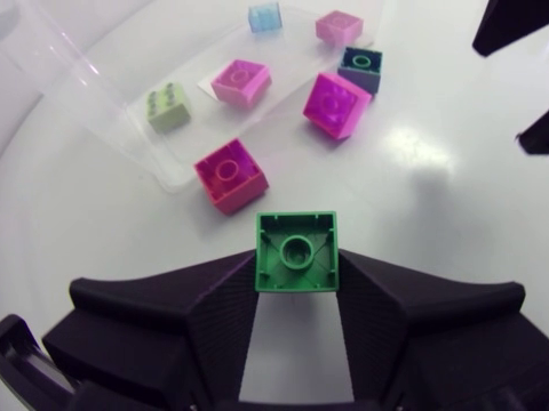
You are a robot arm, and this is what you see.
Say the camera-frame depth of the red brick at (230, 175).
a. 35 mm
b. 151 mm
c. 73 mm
b

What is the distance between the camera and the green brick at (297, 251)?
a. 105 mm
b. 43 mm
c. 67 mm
a

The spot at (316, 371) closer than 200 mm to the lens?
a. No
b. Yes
b

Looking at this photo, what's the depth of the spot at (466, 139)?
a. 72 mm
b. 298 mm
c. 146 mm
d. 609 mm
c

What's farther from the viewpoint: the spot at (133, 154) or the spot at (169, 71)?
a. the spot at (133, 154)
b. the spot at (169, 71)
b

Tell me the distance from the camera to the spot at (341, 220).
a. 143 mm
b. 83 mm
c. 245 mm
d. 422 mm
a

